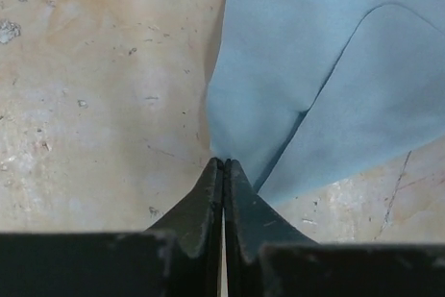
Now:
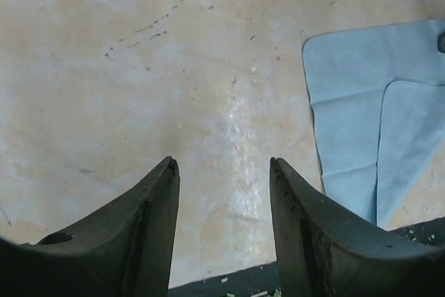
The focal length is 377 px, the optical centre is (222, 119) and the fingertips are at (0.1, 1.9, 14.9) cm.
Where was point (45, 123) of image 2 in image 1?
out of view
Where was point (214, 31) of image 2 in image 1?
out of view
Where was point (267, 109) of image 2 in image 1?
[34, 215]
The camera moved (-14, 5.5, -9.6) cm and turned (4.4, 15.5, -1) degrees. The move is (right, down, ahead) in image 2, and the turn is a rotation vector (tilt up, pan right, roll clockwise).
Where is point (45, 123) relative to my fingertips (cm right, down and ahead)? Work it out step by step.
Same point in image 1: out of view, so can't triangulate
Depth by eye ~ 18.0 cm
Right of the camera = (x - centre x) * depth / focal length = (45 - 222) * 18.0 / 377 = -8.5 cm
Down from the camera = (y - centre y) * depth / focal length = (123 - 119) * 18.0 / 377 = 0.2 cm
Offset = (right, down, depth) - fingertips = (-8.5, 0.2, 18.0) - (0.1, 1.9, 14.9) = (-8.6, -1.7, 3.1) cm
If I closed now, would that point be between the fingertips? no
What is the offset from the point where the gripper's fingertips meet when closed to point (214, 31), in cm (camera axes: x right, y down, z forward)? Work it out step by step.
Same point in image 1: out of view, so can't triangulate
Depth by eye ~ 20.6 cm
Right of the camera = (x - centre x) * depth / focal length = (214 - 222) * 20.6 / 377 = -0.4 cm
Down from the camera = (y - centre y) * depth / focal length = (31 - 119) * 20.6 / 377 = -4.8 cm
Offset = (right, down, depth) - fingertips = (-0.4, -4.8, 20.6) - (0.1, 1.9, 14.9) = (-0.5, -6.7, 5.7) cm
If I closed now, would that point be between the fingertips? no
